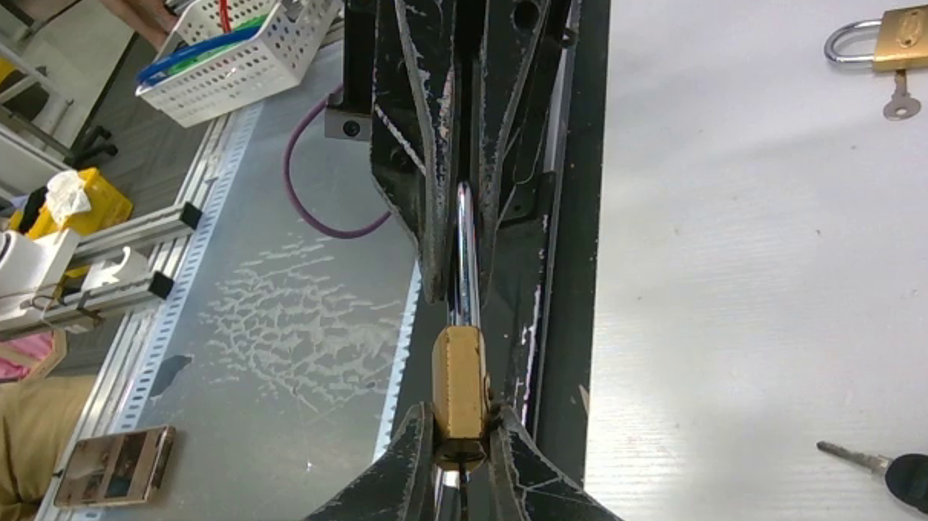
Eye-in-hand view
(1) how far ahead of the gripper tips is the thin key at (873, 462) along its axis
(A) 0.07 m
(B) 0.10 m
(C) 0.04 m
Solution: (A)
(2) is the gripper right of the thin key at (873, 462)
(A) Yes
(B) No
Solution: (B)
